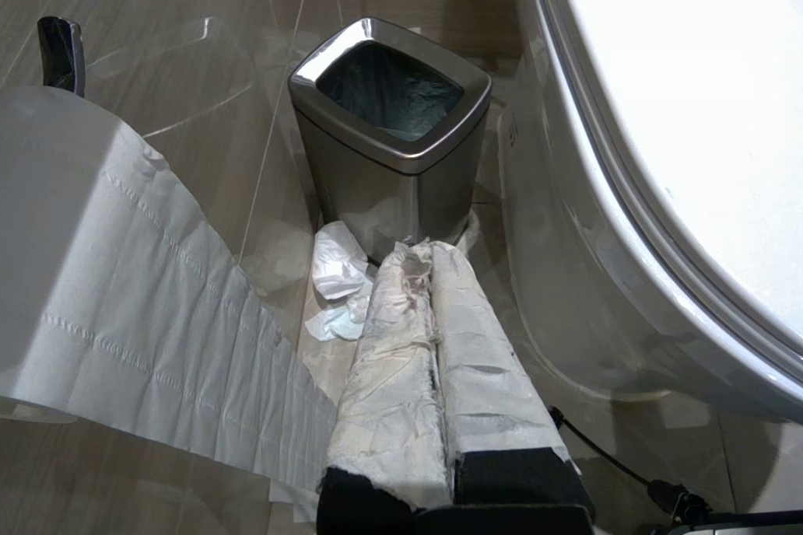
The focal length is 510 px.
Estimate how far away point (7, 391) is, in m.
0.136
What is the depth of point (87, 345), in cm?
16.3
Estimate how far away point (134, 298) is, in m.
0.189
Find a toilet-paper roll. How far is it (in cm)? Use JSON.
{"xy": [168, 352], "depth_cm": 21.6}
